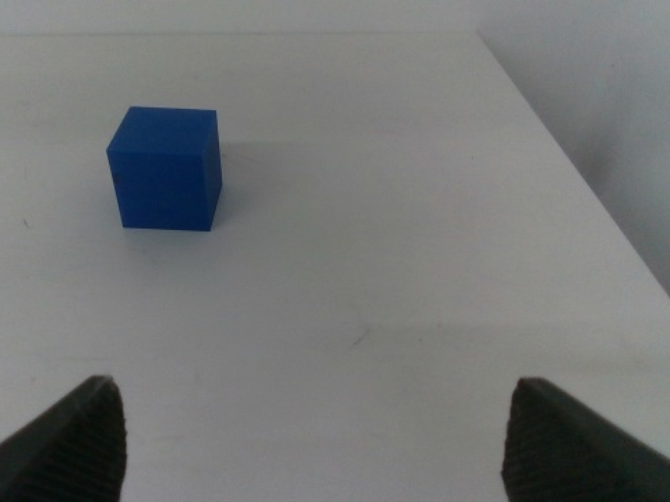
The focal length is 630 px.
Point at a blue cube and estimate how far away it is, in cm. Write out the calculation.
Location: (164, 166)
Edges: (161, 229), (166, 109)
Size in pixels = √((166 - 161)² + (229 - 109)²) = 120 px
Physical size ≈ 7.0 cm
Depth = focal length × physical size / size in pixels = 630 × 7.0 / 120 = 36.8 cm
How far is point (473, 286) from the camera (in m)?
0.33
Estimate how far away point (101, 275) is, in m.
0.34
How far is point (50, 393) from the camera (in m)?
0.28
